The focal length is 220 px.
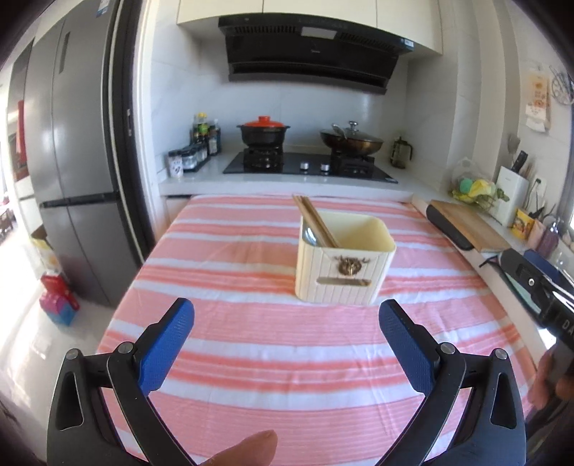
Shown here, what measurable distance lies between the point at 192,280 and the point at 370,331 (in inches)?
13.80

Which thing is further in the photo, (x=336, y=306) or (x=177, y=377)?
(x=336, y=306)

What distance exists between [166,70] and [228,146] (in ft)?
2.10

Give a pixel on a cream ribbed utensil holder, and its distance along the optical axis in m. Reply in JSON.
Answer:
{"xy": [342, 270], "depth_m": 0.343}

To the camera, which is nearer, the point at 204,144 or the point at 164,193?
the point at 164,193

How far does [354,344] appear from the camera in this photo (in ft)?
1.03

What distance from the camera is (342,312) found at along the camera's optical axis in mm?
373

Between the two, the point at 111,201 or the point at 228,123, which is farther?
the point at 228,123

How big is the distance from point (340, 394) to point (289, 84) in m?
1.35

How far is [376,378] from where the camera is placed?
0.26 m

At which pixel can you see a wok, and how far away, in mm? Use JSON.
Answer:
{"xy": [351, 141], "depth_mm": 858}

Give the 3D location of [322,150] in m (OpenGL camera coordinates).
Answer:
(0.224, 0.528, -1.256)

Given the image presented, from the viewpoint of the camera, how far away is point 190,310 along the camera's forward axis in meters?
0.11

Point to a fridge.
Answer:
(78, 179)

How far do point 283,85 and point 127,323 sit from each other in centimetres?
128.8

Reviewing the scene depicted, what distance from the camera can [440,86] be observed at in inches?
28.00

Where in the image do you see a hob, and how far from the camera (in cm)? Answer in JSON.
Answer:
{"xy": [308, 167], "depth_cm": 89.3}

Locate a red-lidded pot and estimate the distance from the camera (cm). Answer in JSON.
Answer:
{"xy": [264, 129], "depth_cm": 87.9}

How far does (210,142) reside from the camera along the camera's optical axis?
3.571 feet

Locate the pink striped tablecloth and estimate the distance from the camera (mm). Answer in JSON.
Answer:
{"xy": [250, 340], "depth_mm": 319}

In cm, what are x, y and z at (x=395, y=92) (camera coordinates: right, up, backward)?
(68.8, 90.7, -104.0)

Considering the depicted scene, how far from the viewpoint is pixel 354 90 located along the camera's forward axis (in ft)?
3.46

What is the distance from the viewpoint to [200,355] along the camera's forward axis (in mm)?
285
